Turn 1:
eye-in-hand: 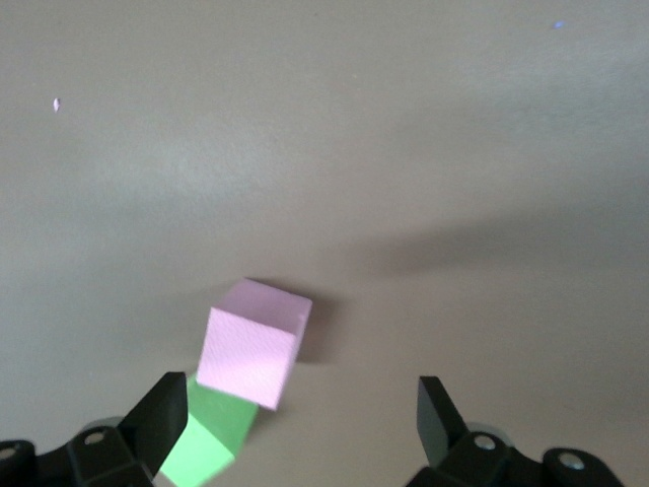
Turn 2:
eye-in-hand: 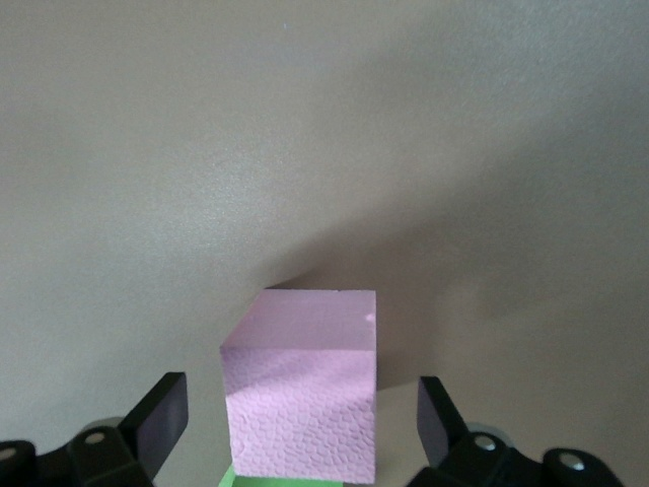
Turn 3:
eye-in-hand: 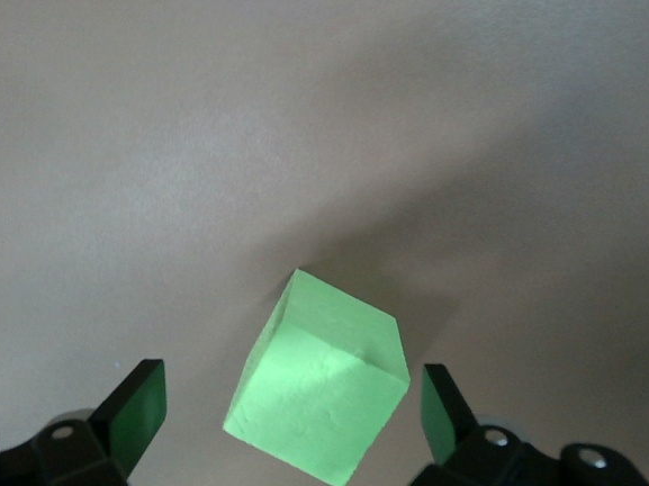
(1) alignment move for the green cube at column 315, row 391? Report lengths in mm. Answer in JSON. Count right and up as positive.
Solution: {"right_mm": 8, "up_mm": -9}
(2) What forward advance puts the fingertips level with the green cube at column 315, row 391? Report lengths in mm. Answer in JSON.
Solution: {"value_mm": 14}
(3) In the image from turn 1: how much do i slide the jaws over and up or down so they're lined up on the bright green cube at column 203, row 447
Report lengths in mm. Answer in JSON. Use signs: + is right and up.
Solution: {"right_mm": -83, "up_mm": -99}
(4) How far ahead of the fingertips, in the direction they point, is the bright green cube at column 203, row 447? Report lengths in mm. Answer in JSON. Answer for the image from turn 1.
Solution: {"value_mm": 120}
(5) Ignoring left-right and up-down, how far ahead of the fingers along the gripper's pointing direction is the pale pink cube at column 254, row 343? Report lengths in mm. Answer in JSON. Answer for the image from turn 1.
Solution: {"value_mm": 98}
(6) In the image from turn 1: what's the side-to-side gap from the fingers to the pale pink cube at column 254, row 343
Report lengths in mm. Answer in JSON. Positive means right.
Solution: {"right_mm": -39}
